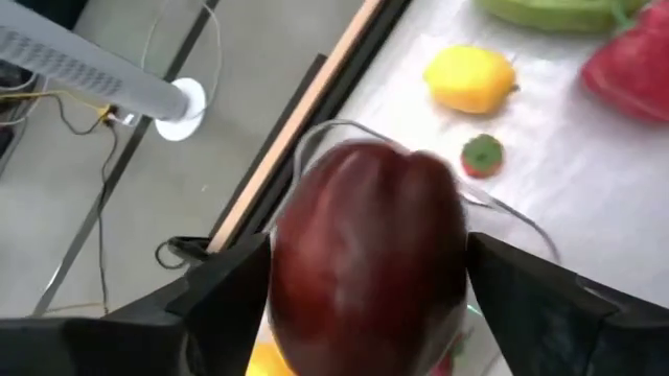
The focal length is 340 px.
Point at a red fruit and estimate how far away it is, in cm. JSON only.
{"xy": [368, 288], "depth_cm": 8.5}
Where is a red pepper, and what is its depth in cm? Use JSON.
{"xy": [625, 72], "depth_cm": 21.8}
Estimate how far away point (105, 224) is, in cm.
176.2
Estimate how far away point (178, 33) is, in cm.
168.9
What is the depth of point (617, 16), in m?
0.239
